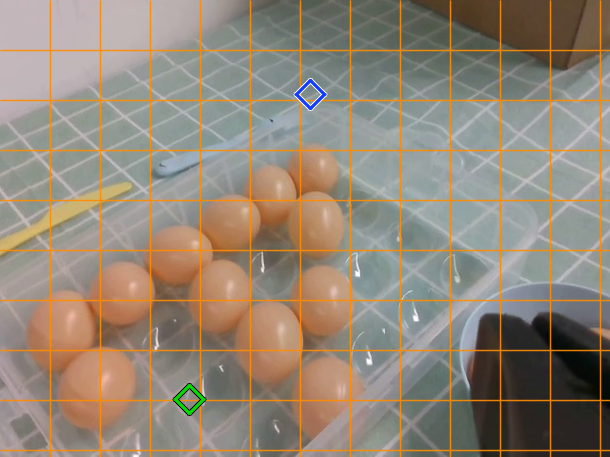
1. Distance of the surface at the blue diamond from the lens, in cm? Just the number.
62.5
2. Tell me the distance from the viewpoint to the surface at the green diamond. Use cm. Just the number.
36.7
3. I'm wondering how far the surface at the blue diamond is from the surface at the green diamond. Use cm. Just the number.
37.1
